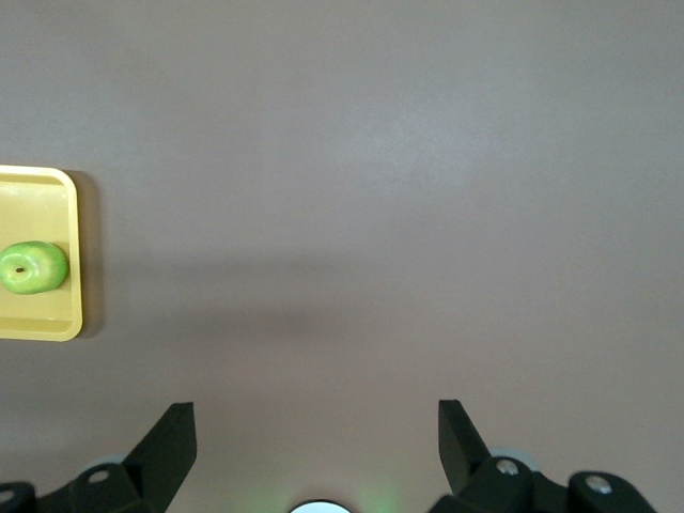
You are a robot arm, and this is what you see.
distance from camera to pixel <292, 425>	0.685 m
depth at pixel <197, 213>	0.634 m
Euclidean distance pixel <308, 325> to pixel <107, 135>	0.421 m
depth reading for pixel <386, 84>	0.599 m
